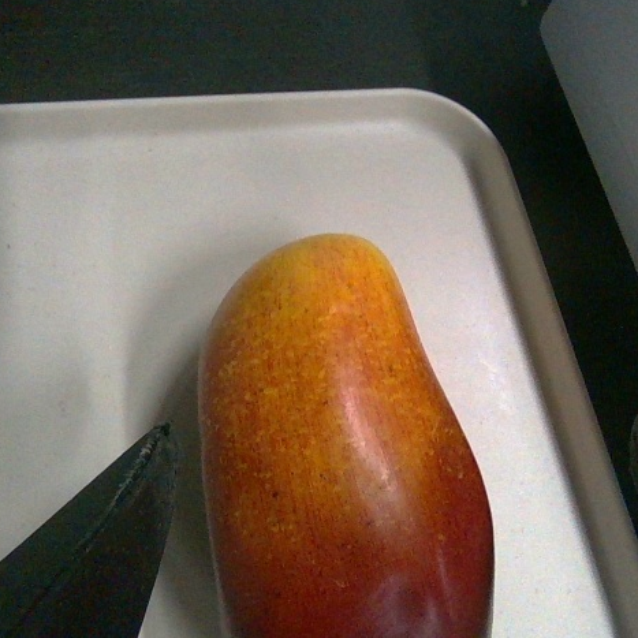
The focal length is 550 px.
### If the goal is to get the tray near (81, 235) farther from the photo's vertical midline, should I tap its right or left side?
right

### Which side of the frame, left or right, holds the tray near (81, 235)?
left

